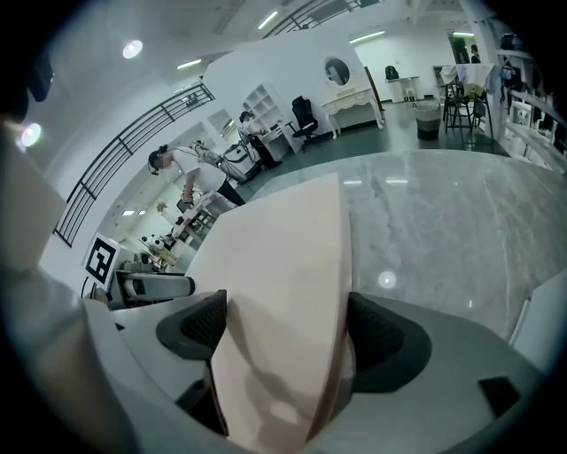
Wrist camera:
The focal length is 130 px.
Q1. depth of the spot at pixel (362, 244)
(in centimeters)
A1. 14.3 cm

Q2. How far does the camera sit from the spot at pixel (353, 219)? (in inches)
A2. 6.7 in

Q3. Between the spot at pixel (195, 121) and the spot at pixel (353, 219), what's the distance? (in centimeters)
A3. 482.9 cm

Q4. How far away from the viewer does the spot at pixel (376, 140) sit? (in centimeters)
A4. 158.3 cm

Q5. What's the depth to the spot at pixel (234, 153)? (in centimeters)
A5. 312.0 cm

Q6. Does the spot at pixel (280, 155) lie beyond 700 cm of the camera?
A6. No

